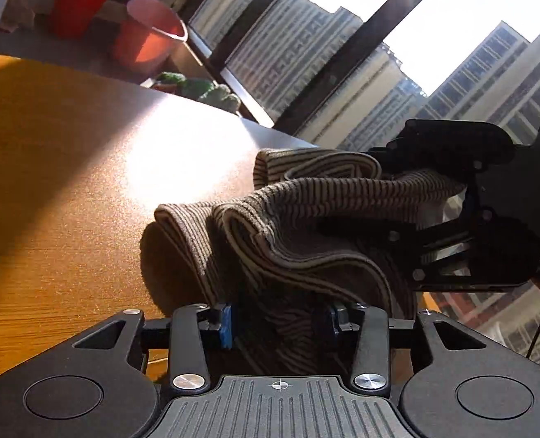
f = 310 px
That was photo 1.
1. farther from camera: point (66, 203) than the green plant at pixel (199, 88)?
no
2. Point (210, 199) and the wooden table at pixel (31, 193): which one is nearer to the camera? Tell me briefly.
the wooden table at pixel (31, 193)
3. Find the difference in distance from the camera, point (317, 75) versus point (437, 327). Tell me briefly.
Around 105.8 cm deeper.
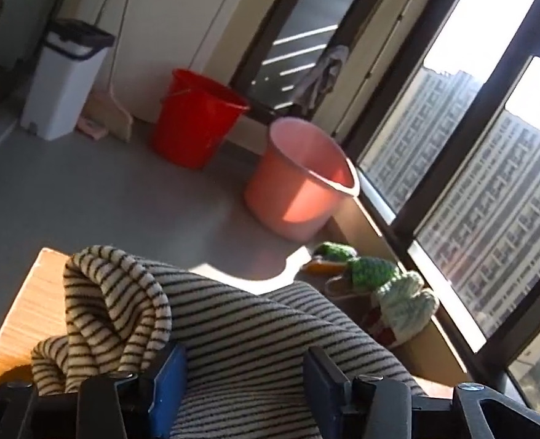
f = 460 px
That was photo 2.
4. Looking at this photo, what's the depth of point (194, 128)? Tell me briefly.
Maybe 173.8 cm.
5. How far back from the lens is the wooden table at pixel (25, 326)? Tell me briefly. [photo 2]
Depth: 19.3 cm.
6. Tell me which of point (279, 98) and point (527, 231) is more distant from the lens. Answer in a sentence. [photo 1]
It would be point (279, 98).
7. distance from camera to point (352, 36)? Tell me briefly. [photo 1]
102.6 cm from the camera.
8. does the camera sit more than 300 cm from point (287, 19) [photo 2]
no
